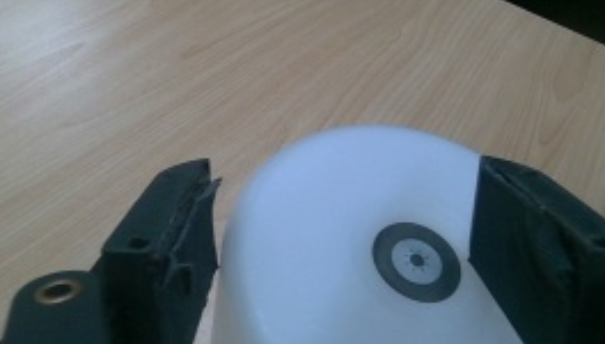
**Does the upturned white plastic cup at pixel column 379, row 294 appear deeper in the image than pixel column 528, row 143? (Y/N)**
N.

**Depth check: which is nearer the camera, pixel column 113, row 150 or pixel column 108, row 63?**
Pixel column 113, row 150.

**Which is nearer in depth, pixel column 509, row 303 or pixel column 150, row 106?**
Pixel column 509, row 303.

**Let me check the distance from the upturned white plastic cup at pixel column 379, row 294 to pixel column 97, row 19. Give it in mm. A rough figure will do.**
318 millimeters.

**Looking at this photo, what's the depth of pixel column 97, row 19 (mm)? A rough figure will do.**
334 millimeters.

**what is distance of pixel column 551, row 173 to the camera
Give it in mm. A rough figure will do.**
317 millimeters.

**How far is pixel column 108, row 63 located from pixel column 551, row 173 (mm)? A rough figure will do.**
287 millimeters.

